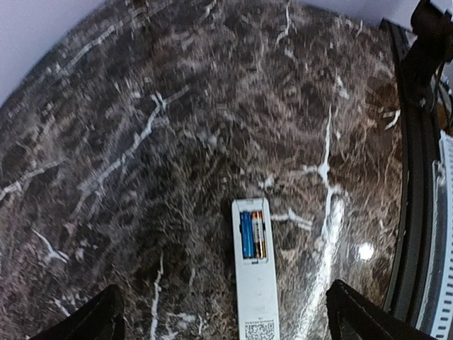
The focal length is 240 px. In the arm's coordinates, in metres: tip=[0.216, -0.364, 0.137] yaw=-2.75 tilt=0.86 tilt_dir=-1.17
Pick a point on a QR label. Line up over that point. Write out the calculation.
QR label: pixel (260, 329)
Going straight down, the gripper lands at: (226, 287)
Gap right in the picture ≈ 0.027 m
Gap up in the picture ≈ -0.038 m
Picture right, in the arm's axes = (cos(yaw), sin(yaw)) = (cos(-2.75), sin(-2.75)) = (-0.924, -0.382)
Picture up, in the arm's axes = (-sin(yaw), cos(yaw)) = (0.382, -0.924)
Move = gap right × picture right + gap up × picture up = 0.027 × (-0.924, -0.382) + (-0.038) × (0.382, -0.924) = (-0.039, 0.025) m
Goal = tip + move = (0.216, -0.364) + (-0.039, 0.025) = (0.177, -0.339) m
Length of the move = √((-0.039)² + 0.025²) = 0.046 m
Lined up before moving (within 0.02 m)? 0.046 ≥ 0.02, so no
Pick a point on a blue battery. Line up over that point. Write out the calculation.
Blue battery: pixel (245, 216)
Going straight down, the gripper lands at: (226, 287)
Gap right in the picture ≈ 0.018 m
Gap up in the picture ≈ 0.067 m
Picture right, in the arm's axes = (cos(yaw), sin(yaw)) = (cos(-2.75), sin(-2.75)) = (-0.924, -0.382)
Picture up, in the arm's axes = (-sin(yaw), cos(yaw)) = (0.382, -0.924)
Move = gap right × picture right + gap up × picture up = 0.018 × (-0.924, -0.382) + 0.067 × (0.382, -0.924) = (0.009, -0.069) m
Goal = tip + move = (0.216, -0.364) + (0.009, -0.069) = (0.225, -0.433) m
Length of the move = √(0.009² + (-0.069)²) = 0.070 m
Lined up before moving (within 0.02 m)? 0.070 ≥ 0.02, so no
